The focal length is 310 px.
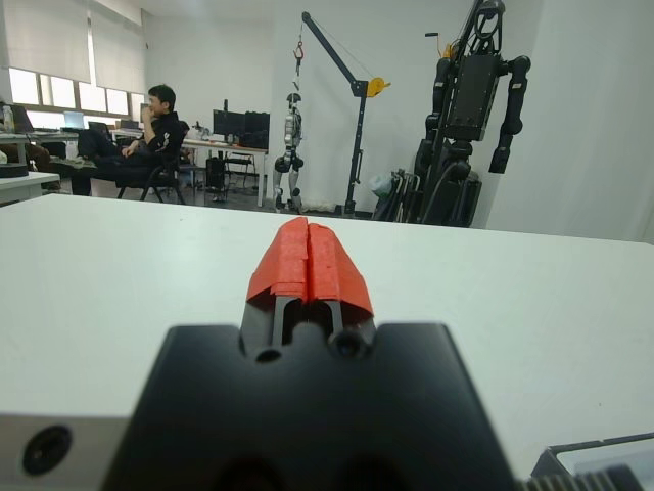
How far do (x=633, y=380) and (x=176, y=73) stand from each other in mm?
4494

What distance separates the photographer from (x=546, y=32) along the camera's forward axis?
1670 mm

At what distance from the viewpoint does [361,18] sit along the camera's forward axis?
7.612 feet

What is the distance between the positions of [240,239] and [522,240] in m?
0.58

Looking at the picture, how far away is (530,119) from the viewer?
180.2 cm

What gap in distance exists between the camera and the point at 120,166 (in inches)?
84.41

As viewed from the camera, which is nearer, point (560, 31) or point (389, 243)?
point (389, 243)

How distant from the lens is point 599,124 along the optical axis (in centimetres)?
164.3

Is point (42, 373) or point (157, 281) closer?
point (42, 373)

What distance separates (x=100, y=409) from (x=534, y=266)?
1.918ft

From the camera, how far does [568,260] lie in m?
0.55

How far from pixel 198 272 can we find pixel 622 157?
2315 mm

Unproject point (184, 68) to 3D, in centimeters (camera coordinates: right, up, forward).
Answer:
(-145.1, 222.7, 361.3)

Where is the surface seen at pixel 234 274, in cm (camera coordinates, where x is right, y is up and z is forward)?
(-8.3, -2.0, 34.8)

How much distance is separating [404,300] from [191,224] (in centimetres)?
35.0

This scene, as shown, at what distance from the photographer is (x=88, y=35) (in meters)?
3.21

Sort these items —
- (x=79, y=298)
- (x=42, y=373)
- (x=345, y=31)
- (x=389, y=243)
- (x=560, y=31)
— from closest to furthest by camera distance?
(x=42, y=373) → (x=79, y=298) → (x=389, y=243) → (x=560, y=31) → (x=345, y=31)

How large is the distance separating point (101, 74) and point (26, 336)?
443.2 cm

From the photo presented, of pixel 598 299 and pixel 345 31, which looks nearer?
pixel 598 299

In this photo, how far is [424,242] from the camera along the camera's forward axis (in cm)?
55.0

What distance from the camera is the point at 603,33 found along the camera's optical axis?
5.050ft

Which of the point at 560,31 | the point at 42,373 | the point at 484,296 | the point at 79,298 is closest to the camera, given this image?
the point at 42,373

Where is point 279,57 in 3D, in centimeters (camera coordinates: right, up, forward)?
(-22.3, 158.0, 243.6)
